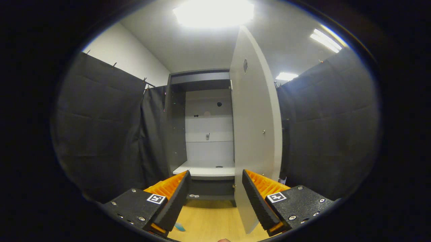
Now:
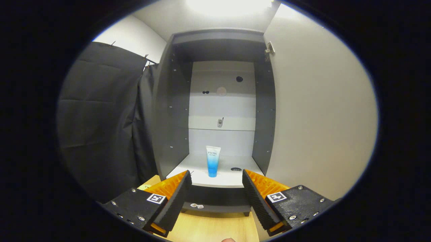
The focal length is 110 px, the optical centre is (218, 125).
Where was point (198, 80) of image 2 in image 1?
[190, 106]
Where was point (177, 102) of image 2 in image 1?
[177, 124]
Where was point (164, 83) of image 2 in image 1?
[169, 113]
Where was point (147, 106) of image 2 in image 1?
[151, 125]
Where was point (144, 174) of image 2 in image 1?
[149, 182]
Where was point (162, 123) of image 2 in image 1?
[170, 138]
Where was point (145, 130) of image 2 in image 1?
[150, 145]
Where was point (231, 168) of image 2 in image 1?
[216, 166]
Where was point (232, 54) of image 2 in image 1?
[212, 86]
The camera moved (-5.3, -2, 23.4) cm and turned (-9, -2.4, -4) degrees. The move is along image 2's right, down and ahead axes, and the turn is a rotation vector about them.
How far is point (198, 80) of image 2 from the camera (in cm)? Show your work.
Same point in image 1: (190, 106)
Lens distortion: too large to triangulate
Estimated depth: about 55.7 cm
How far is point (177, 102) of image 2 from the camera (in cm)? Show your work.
Same point in image 1: (177, 124)
Lens distortion: too large to triangulate
Estimated depth: about 41.9 cm
